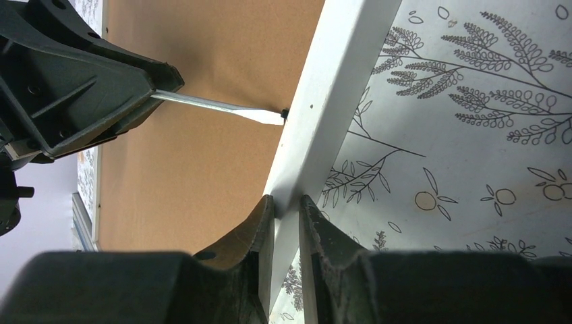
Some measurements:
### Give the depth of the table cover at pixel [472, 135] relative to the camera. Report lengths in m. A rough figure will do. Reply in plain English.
The table cover at pixel [472, 135] sits 0.11 metres from the camera.

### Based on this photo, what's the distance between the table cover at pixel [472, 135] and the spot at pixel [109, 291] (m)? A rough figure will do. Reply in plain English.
The Euclidean distance from the table cover at pixel [472, 135] to the spot at pixel [109, 291] measures 0.12 metres.

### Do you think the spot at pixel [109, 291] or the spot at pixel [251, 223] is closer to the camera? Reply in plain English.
Of the spot at pixel [109, 291] and the spot at pixel [251, 223], the shallower in depth is the spot at pixel [109, 291].

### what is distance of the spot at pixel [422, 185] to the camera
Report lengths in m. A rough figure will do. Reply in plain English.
From where the picture was taken, the spot at pixel [422, 185] is about 0.12 metres away.

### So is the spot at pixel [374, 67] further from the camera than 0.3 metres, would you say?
No

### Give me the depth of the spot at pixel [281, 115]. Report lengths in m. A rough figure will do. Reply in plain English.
Seen from the camera, the spot at pixel [281, 115] lies at a depth of 0.16 metres.

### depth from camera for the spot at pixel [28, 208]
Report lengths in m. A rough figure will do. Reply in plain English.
The camera is separated from the spot at pixel [28, 208] by 0.65 metres.

